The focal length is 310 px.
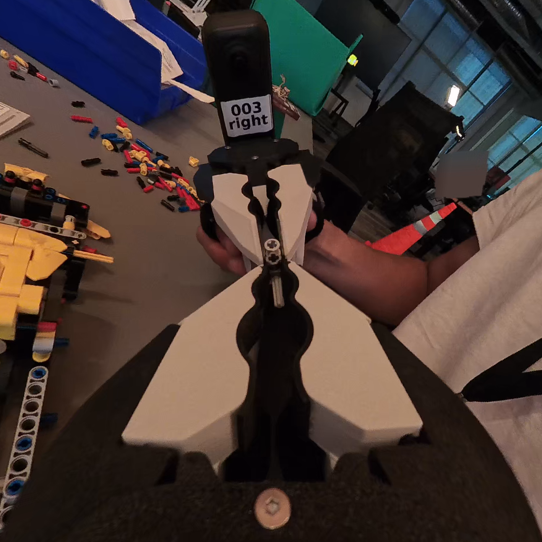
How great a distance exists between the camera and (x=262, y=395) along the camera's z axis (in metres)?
0.239

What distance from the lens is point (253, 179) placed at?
0.239m

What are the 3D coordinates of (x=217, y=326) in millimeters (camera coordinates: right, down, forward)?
(-16, 17, 94)

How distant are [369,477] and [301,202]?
15.4cm

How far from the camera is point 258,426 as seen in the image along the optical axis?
0.709ft

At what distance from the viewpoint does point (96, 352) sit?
0.688ft

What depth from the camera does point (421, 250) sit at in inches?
138.52

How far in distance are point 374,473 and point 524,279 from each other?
28.1 cm

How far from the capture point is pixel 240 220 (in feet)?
0.577

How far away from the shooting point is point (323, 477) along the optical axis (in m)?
0.207

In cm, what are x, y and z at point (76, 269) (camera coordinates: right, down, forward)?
(-13.3, 0.0, 21.6)

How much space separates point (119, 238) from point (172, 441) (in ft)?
0.881

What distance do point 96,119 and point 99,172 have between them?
4.67 inches

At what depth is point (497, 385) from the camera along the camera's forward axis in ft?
0.699

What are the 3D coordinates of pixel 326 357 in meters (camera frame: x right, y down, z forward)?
(0.015, 0.024, 0.082)

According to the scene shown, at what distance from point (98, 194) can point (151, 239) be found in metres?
0.067

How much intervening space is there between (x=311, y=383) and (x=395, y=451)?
0.023m

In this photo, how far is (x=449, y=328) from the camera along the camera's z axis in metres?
0.297
